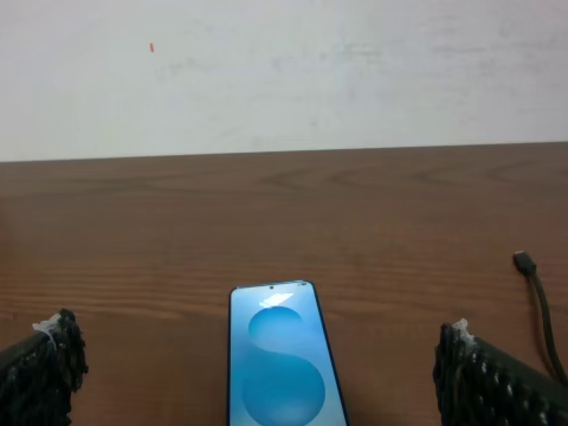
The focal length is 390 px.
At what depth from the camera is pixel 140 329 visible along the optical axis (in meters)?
0.308

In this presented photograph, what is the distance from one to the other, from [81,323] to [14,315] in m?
0.067

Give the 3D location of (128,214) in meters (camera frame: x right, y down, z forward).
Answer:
(-0.192, 0.002, 0.463)

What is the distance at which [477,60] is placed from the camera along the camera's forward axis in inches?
21.28

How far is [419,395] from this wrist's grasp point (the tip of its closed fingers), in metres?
0.205

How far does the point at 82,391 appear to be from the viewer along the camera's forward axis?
0.857 ft

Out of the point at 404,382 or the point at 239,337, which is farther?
the point at 239,337

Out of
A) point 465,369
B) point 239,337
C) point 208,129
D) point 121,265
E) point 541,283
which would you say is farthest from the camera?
point 208,129

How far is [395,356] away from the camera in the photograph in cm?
28.2

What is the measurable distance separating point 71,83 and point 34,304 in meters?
0.366

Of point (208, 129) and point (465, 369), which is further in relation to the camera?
point (208, 129)

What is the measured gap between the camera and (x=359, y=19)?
20.16 inches

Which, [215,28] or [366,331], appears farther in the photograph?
[215,28]

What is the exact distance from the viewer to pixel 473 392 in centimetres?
8.7

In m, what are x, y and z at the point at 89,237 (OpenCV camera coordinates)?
(-0.221, 0.028, 0.423)

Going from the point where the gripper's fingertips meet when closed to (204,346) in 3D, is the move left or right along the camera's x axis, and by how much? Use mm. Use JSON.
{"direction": "left", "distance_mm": 56}

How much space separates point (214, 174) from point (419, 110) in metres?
0.315

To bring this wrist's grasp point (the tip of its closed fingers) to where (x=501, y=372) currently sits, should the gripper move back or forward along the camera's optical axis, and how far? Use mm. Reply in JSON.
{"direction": "back", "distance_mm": 17}

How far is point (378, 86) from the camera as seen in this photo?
0.558 metres

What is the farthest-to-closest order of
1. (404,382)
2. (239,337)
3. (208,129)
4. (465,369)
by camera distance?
(208,129)
(239,337)
(404,382)
(465,369)

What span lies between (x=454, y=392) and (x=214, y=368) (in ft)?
0.699

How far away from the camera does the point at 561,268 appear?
356mm

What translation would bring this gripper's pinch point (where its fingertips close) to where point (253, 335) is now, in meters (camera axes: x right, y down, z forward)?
(-0.017, 0.058, 0.192)

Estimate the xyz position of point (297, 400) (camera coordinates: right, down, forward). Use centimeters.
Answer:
(0.8, 11.8, 24.2)

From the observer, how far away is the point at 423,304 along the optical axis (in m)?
0.324

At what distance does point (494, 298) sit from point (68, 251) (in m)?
0.416

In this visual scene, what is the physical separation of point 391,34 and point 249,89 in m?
0.207
